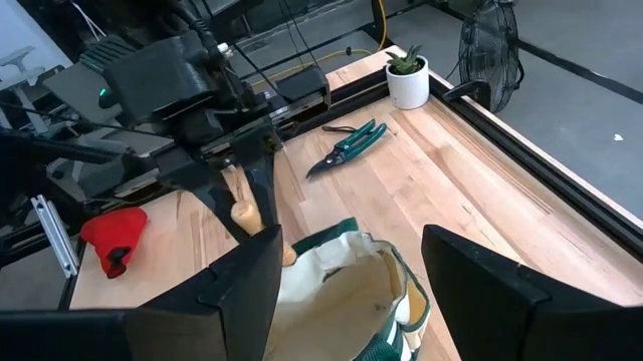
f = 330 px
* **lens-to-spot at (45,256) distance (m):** 1.96
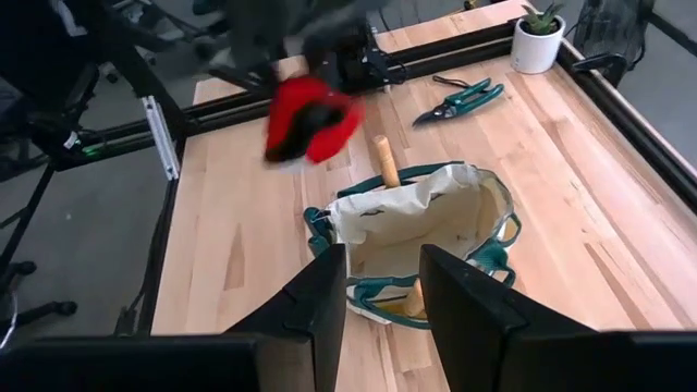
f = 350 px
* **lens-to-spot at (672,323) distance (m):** 0.37
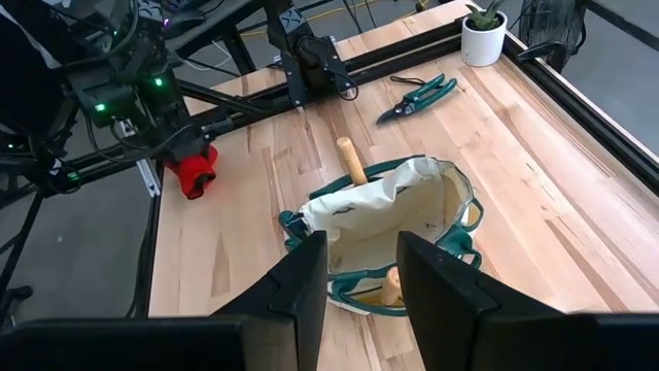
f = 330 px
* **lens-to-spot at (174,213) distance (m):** 0.61
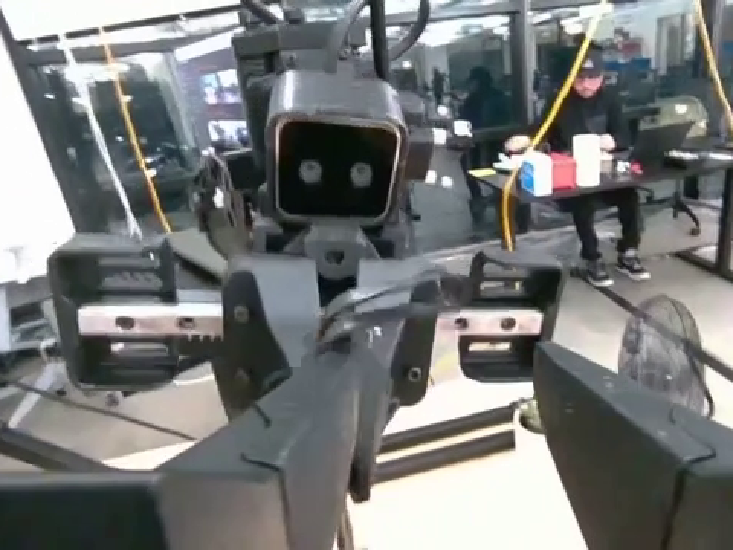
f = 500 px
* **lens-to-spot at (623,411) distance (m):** 0.07
